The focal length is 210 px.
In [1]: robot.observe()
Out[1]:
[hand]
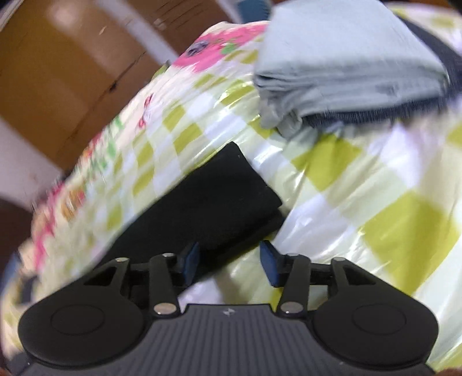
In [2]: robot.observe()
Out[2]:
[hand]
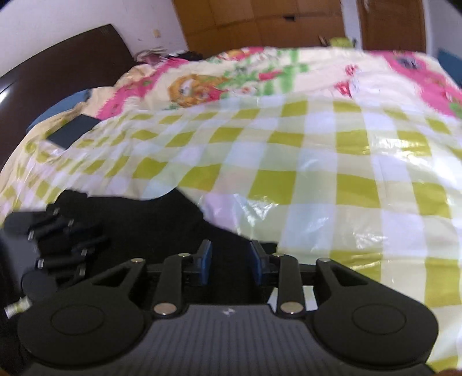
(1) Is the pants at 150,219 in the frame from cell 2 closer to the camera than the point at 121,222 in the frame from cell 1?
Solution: yes
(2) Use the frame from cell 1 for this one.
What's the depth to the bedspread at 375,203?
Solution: 0.113 metres
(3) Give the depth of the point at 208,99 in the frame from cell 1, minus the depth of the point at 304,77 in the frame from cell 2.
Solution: -0.126 metres
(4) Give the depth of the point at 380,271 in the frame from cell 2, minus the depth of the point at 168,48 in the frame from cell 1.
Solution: -1.869 metres
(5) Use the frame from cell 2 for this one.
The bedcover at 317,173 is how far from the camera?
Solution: 0.255 metres
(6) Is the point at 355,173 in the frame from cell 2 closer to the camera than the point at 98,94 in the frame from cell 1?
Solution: yes
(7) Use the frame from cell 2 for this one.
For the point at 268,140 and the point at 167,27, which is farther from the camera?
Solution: the point at 167,27
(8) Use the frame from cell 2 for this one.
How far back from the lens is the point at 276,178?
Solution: 0.273 metres
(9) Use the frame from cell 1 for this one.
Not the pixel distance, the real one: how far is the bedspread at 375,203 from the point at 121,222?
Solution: 0.367 metres
